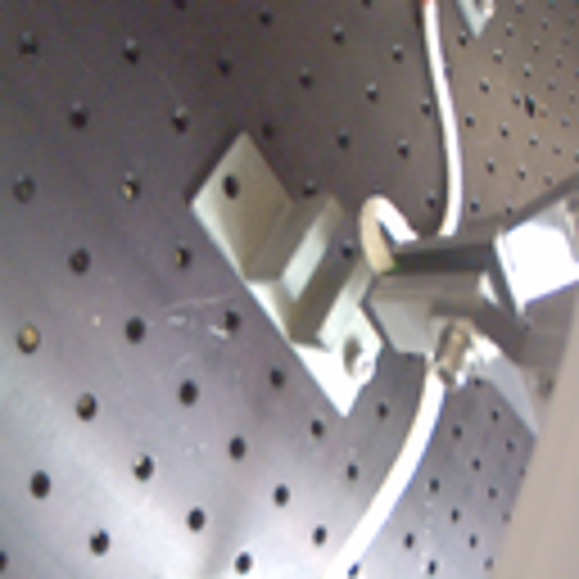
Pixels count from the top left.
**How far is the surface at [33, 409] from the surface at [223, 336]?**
67 mm

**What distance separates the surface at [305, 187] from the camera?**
186 mm

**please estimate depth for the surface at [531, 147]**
270 mm

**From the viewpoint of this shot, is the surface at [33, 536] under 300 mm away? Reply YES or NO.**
YES

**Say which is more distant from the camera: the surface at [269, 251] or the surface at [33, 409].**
the surface at [269, 251]

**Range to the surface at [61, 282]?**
135 mm

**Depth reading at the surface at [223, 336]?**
164 mm

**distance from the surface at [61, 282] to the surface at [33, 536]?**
61 mm

